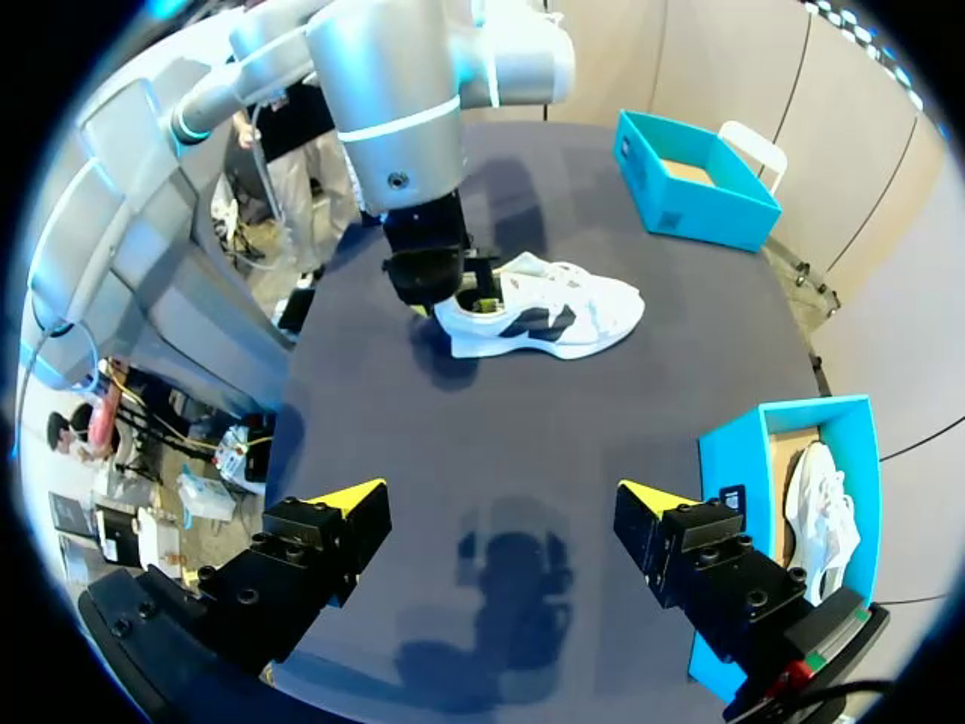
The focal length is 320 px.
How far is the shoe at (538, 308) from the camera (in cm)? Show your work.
Actual size ≈ 12.1 cm
Opposite edges: (538, 348), (539, 258)
Apparent size = √((539 − 538)² + (348 − 258)²) = 90 px
Distance = focal length × actual size ÷ apparent size = 320 × 12.1 ÷ 90 = 43.0 cm
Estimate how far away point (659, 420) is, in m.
0.395
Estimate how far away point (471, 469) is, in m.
0.384
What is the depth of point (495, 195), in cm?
60.7
